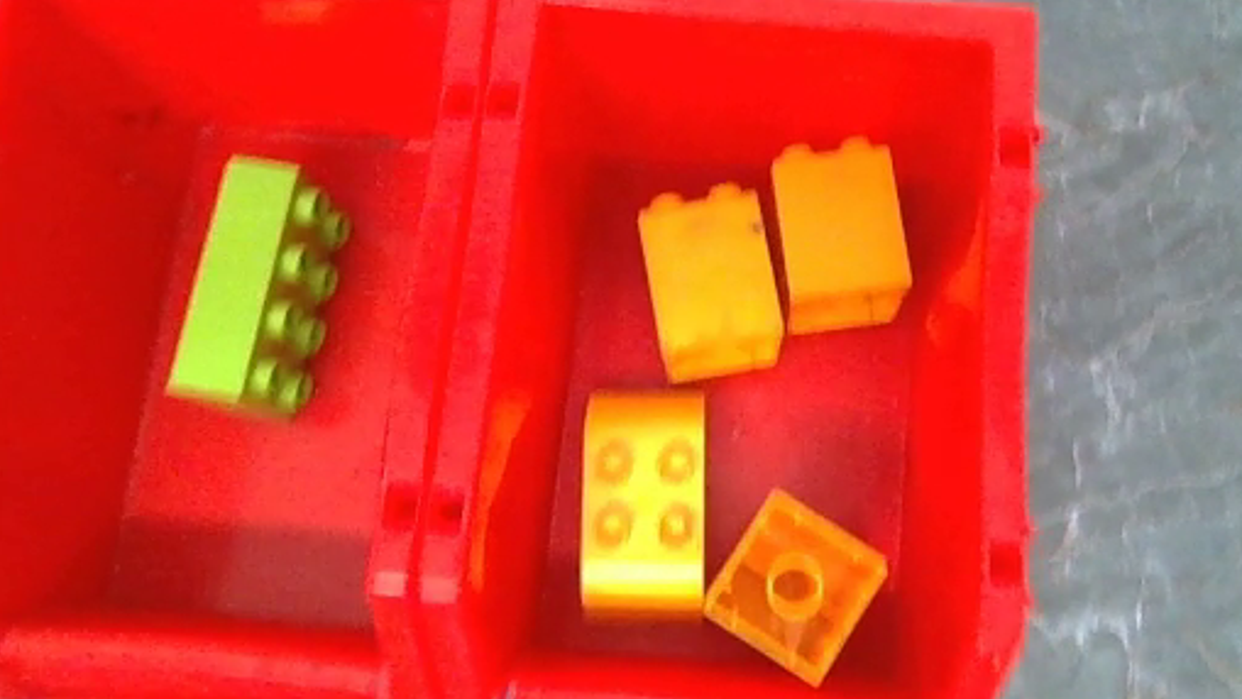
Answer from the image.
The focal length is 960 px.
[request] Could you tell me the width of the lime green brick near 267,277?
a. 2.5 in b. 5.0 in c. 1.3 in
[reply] c. 1.3 in
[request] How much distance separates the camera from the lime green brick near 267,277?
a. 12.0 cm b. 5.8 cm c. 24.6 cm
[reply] c. 24.6 cm
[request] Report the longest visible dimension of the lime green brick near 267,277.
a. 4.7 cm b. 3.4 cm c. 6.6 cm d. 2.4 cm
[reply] c. 6.6 cm
